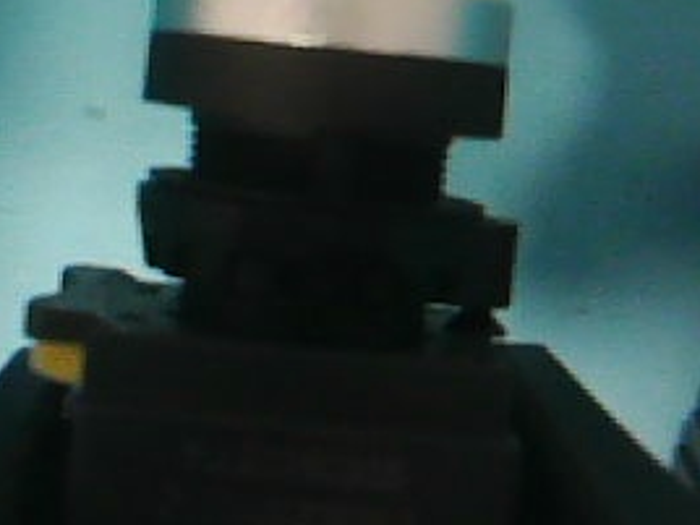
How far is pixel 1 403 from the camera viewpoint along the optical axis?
0.328ft

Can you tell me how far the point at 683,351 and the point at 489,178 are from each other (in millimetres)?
36

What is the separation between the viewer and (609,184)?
0.181 m

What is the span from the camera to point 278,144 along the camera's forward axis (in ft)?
0.322

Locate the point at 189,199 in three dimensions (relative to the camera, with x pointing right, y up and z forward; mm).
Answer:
(-12, 5, 97)

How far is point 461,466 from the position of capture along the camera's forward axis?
0.312 ft

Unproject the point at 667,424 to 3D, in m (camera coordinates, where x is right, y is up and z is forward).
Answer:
(0.044, -0.022, 0.186)

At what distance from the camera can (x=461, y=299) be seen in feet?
0.333

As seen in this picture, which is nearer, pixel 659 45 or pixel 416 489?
pixel 416 489

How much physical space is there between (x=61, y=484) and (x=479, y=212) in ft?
0.128

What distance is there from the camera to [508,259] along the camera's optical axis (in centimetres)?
10.4

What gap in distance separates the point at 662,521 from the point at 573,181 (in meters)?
0.098

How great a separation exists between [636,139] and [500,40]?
0.278 feet

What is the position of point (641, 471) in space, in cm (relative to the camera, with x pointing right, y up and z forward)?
(2.0, -1.4, 9.4)

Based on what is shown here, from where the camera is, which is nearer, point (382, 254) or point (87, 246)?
point (382, 254)

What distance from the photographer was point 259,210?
3.73 inches

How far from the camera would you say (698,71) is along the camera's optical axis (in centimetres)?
17.8

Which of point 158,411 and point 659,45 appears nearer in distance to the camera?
point 158,411

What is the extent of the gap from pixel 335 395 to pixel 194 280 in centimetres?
1.4

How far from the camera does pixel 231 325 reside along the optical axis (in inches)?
3.82
